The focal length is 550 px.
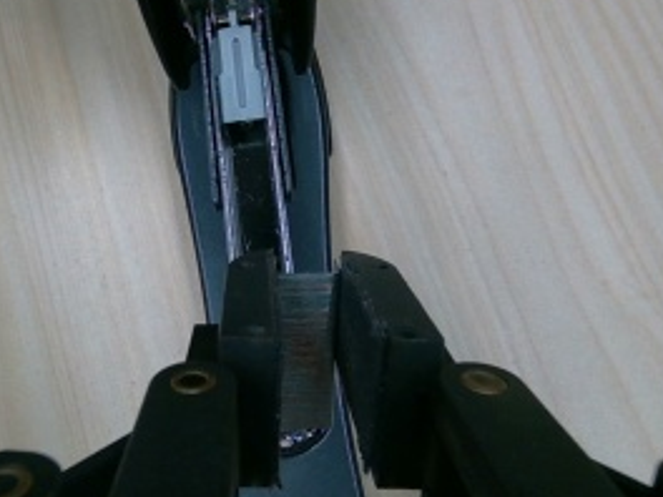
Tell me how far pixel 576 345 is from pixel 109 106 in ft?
0.593

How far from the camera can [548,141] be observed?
0.200m

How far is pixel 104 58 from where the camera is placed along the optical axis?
7.70 inches

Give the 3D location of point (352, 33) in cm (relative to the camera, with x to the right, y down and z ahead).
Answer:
(0.7, -7.8, 20.3)

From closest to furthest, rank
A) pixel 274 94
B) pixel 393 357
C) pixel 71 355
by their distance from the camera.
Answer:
1. pixel 393 357
2. pixel 274 94
3. pixel 71 355

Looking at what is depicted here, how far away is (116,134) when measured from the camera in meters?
0.191

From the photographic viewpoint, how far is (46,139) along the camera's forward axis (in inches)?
7.44

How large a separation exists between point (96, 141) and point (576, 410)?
187mm

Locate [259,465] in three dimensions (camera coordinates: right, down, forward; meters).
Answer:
(-0.010, 0.032, 0.078)

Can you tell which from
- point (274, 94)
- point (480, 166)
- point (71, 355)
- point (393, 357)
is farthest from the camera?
point (480, 166)

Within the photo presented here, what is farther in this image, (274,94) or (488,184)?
(488,184)

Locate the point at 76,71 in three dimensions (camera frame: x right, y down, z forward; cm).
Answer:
(-9.5, -6.6, 19.4)

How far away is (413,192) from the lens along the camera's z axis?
19.4 cm

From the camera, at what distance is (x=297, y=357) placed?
0.104 meters

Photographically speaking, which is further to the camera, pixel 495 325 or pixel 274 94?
pixel 495 325

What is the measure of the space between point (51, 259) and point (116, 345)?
0.127 ft

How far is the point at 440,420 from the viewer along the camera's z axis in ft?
0.238

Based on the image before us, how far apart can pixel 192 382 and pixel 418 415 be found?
0.105ft

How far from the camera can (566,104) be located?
20.3 cm

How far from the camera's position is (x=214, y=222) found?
0.171 metres

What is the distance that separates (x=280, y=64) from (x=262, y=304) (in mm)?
114

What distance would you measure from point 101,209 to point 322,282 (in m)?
0.116
